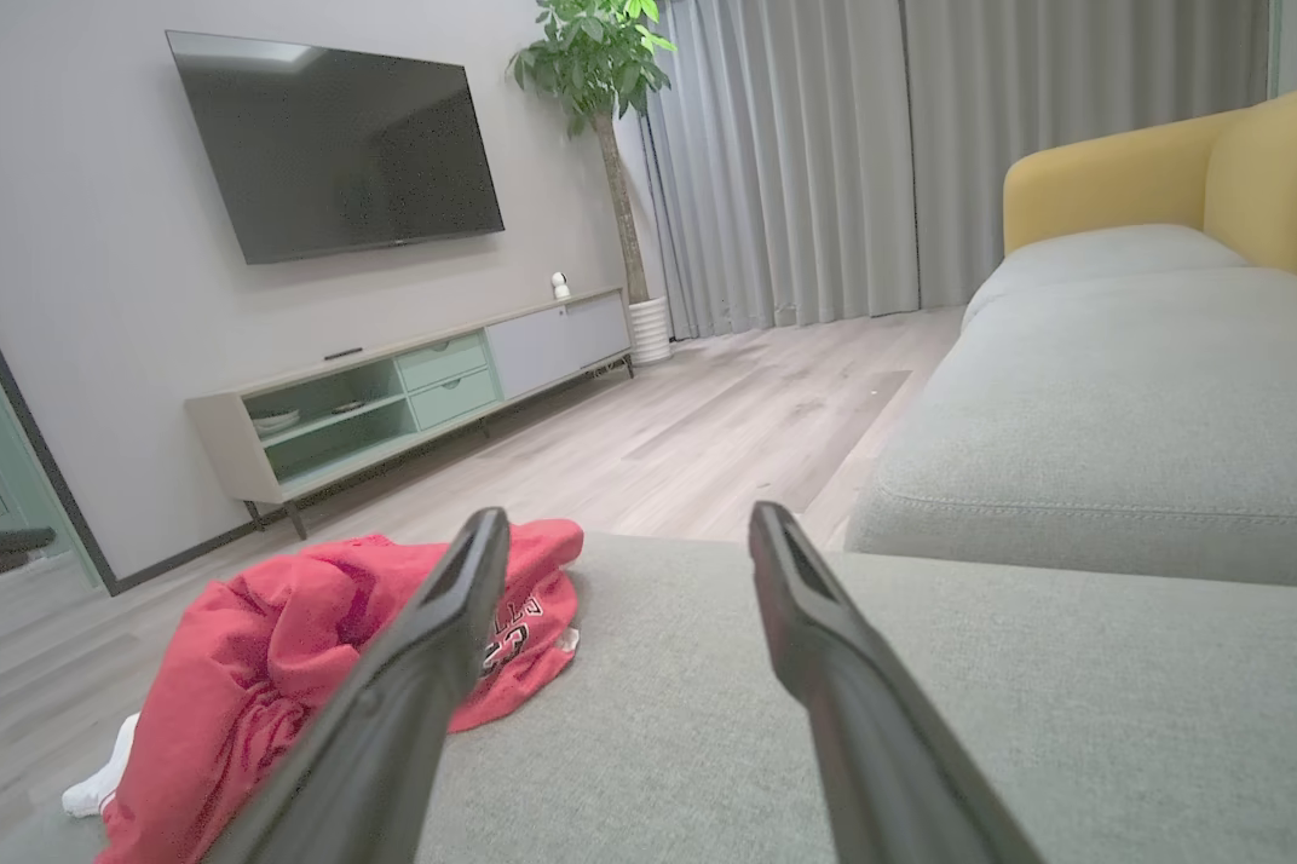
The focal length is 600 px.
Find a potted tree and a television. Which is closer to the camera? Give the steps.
Potted tree: pixel (586, 67), depth ≈ 304.8 cm
Television: pixel (338, 130), depth ≈ 222.8 cm
Compare the depths: 222.8 < 304.8
Answer: television
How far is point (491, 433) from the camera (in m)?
2.786
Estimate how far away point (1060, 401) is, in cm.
62.4
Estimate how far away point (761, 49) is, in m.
3.376
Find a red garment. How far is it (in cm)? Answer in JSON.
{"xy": [274, 632], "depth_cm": 32.2}
